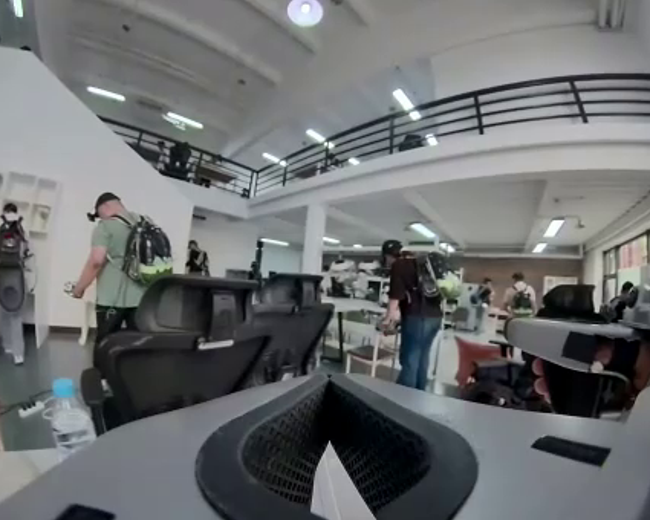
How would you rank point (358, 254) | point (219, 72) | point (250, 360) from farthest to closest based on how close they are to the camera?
1. point (219, 72)
2. point (358, 254)
3. point (250, 360)

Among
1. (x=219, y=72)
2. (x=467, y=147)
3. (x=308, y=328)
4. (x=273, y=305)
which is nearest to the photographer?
(x=273, y=305)

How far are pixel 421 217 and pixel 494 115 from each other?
2.344m

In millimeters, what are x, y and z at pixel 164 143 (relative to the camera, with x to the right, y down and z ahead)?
(-3467, -2547, 4114)

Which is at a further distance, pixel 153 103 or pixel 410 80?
pixel 153 103

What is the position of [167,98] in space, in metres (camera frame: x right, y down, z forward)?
(-4.017, -4.151, 4.542)

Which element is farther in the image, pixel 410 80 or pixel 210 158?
pixel 210 158

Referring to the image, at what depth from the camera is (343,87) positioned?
3975mm

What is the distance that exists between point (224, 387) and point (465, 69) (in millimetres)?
4450

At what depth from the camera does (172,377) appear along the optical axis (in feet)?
1.727

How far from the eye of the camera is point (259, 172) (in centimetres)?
543.0

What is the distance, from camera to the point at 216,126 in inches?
219.90

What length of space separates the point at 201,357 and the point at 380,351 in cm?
183.9

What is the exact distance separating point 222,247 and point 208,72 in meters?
4.183

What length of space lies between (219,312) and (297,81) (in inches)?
224.38

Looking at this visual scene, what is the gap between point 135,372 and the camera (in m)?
0.432

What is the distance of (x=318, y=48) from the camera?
3.787 m

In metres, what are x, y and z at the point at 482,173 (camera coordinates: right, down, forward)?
(1.739, -0.960, 2.194)

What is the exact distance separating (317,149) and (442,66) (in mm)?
2646

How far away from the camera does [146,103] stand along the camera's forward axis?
14.377 feet

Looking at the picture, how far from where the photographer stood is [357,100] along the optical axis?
4.539 meters

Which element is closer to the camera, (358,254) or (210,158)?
(358,254)

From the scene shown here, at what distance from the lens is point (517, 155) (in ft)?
6.347
